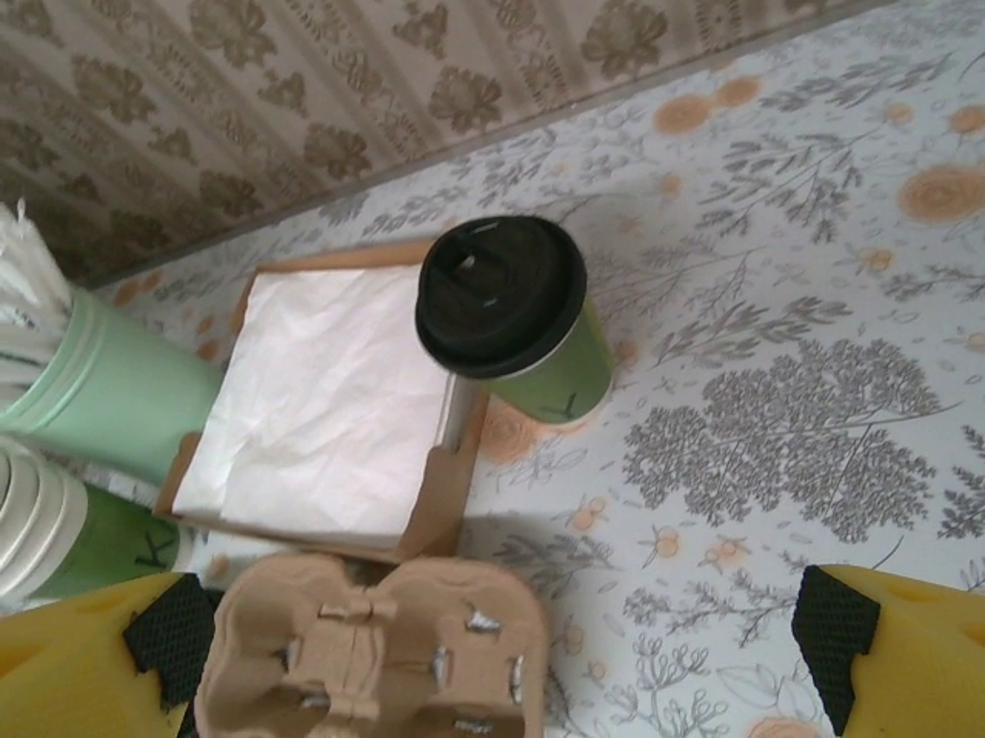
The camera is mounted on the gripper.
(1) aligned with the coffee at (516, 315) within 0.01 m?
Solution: no
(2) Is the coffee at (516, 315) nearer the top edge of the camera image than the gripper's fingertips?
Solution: Yes.
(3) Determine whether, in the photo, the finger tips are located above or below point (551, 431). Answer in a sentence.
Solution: The finger tips appear below point (551, 431) in the photo.
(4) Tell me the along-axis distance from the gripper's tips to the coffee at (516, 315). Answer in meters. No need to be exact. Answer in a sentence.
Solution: Depth-wise, along the approach, the coffee at (516, 315) lies in front of the fingers by 0.18 m.
